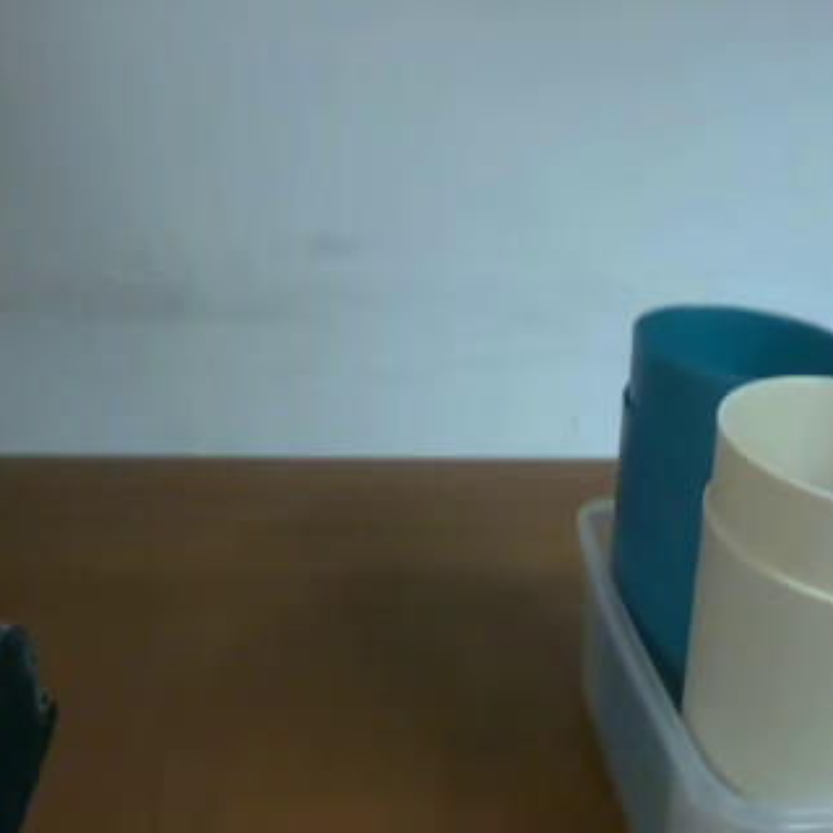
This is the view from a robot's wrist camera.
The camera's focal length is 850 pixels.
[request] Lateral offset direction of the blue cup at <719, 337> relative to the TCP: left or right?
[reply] Right
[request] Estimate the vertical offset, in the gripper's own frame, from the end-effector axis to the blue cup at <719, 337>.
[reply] 84 millimetres down
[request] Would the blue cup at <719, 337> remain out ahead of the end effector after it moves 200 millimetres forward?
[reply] Yes
